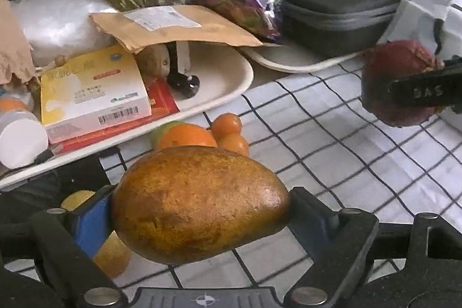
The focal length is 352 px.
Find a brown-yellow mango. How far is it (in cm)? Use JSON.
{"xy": [200, 203], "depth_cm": 12.1}
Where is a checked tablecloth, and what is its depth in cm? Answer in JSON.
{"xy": [372, 175], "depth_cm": 28.0}
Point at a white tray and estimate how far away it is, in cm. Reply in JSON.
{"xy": [236, 81], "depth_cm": 38.3}
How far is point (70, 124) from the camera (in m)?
0.32
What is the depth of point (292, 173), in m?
0.29
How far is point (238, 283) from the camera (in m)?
0.22
